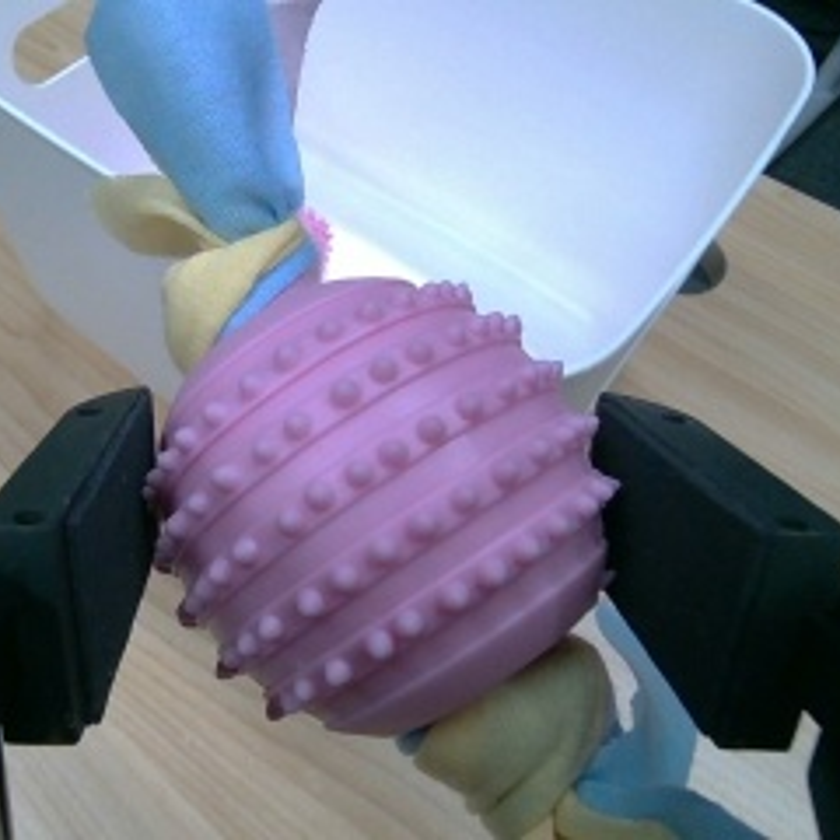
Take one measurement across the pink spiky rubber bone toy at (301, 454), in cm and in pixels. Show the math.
Actual span ≈ 5.1 cm
Edges: (156, 503), (558, 368)
Apparent span = √((558 − 156)² + (503 − 368)²) = 424 px
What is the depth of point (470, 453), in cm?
8.0
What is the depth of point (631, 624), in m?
0.088
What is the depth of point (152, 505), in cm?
9.7
